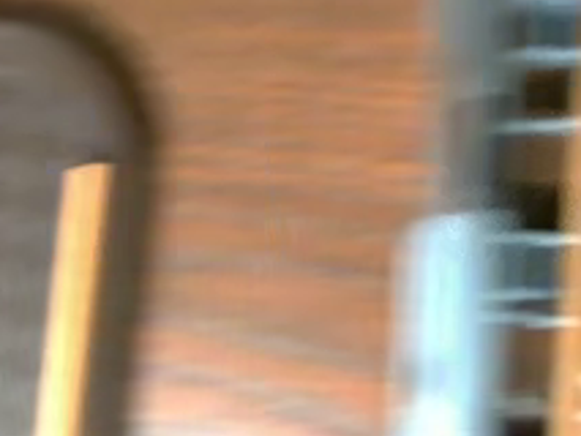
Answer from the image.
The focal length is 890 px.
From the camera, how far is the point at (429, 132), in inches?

10.5

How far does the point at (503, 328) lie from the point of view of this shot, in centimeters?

25.2

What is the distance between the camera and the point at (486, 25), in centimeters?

17.2

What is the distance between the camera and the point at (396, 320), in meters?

0.268

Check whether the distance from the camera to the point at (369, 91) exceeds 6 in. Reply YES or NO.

YES

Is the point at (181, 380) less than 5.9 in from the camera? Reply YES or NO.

NO

